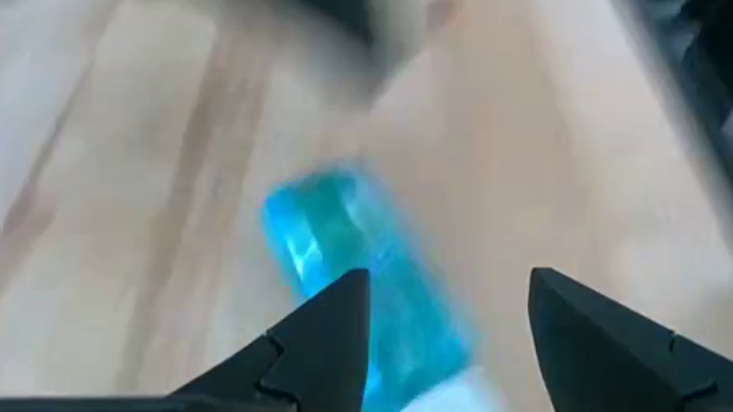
Input: Does the spot at pixel (624, 135) or the spot at pixel (575, 258) sit farther from the camera?
Output: the spot at pixel (624, 135)
Input: How far away from the viewer does the spot at pixel (266, 17) sit? A rough figure will do. Say it as you would aloud.
Output: two hundred forty-four millimetres
Input: Depth estimate for the spot at pixel (486, 373), please. A rough figure will do. Say it as you would aloud.
Output: one hundred forty millimetres
Input: Which is closer to where the photo was taken from, the spot at pixel (25, 233) or the spot at pixel (334, 409)?
Output: the spot at pixel (334, 409)
Input: How far back from the lens is the spot at pixel (149, 92)? A rough figure will do. Say it as you would aloud.
Output: two hundred thirteen millimetres
